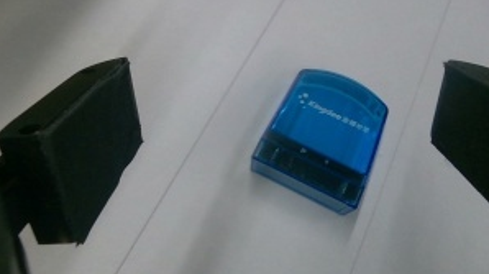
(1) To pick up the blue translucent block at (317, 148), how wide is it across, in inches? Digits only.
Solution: 1.8
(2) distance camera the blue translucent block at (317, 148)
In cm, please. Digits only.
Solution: 15.8
